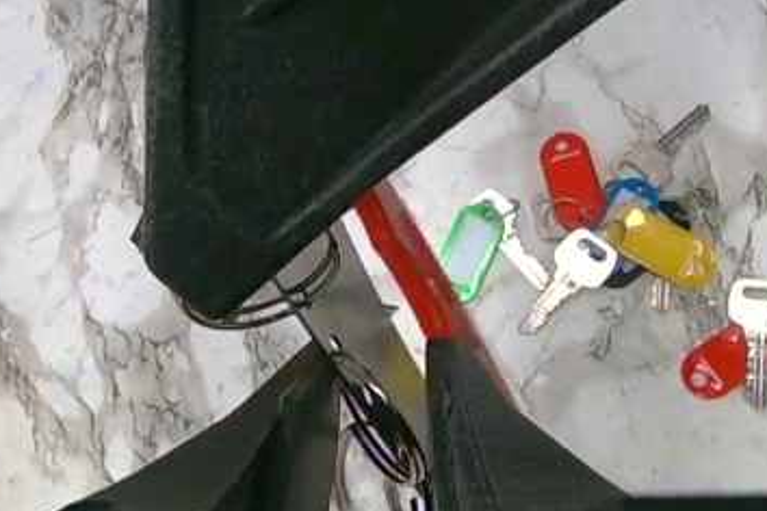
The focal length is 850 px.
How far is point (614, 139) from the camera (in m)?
0.386
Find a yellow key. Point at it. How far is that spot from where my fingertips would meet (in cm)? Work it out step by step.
Where the fingertips would meet: at (382, 357), depth ≈ 14.9 cm
Yellow key: at (644, 234), depth ≈ 35.9 cm
Ahead = object depth - fingertip depth = 35.9 - 14.9 = 21.0 cm
Right of the fingertips ≈ 10.0 cm
Down from the fingertips ≈ -2.6 cm
Distance = sqrt(ahead^2 + right^2 + down^2) = sqrt(21.0^2 + 10.0^2 + (-2.6)^2) = 23.4 cm
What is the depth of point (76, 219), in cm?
42.4
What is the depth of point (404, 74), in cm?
9.7
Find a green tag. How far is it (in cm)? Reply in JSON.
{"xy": [475, 234], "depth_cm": 38.2}
